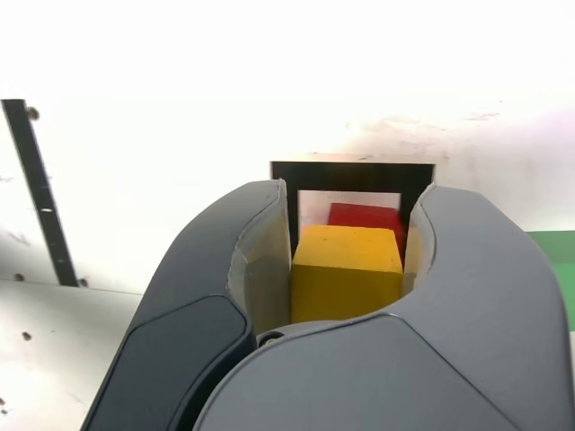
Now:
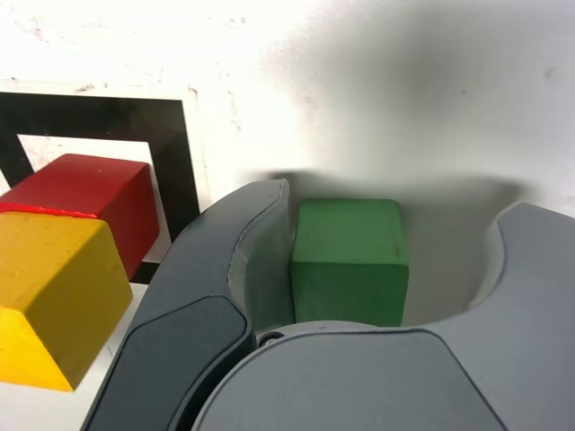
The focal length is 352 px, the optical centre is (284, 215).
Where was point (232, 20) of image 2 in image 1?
[486, 114]
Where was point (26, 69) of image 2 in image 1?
[327, 146]
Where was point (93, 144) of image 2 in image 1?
[356, 195]
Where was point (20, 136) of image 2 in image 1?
[300, 191]
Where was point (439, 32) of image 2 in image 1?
out of view
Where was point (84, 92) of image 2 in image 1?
[364, 160]
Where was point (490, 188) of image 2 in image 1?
out of view
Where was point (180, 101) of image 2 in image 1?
[433, 165]
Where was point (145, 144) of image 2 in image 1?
[398, 194]
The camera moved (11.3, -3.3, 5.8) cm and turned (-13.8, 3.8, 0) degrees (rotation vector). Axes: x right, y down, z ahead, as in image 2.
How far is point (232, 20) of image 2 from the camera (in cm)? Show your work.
In image 1: (486, 114)
Lens distortion: small
With the camera's turn undone = (486, 114) rotated by (13.8, -3.8, 0) degrees = (475, 19)
Parallax in x = 475 - 232 = 243 px
Pixels from centre = 475 - 284 = 191 px
Depth = (focal length * move right - pixels from centre * move ahead) / parallax = (352 * 11.3 - 191 * 5.8) / 243 = (3977.6 - 1107.8) / 243 = 2869.8 / 243 = 11.8 cm
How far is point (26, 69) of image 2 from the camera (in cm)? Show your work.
In image 1: (327, 146)
Lens distortion: small
With the camera's turn undone = (327, 146) rotated by (13.8, -3.8, 0) degrees = (306, 52)
Parallax in x = 306 - 26 = 280 px
Pixels from centre = 306 - 284 = 22 px
Depth = (focal length * move right - pixels from centre * move ahead) / parallax = (352 * 11.3 - 22 * 5.8) / 280 = (3977.6 - 127.6) / 280 = 3850 / 280 = 13.8 cm
